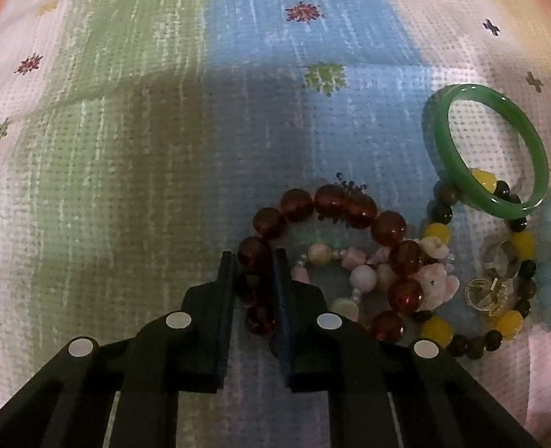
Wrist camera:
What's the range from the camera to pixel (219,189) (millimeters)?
126
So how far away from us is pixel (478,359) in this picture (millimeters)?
107
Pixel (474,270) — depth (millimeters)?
119
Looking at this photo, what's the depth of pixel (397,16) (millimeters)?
151
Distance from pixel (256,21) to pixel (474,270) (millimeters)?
168
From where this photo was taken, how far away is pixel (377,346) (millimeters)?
72
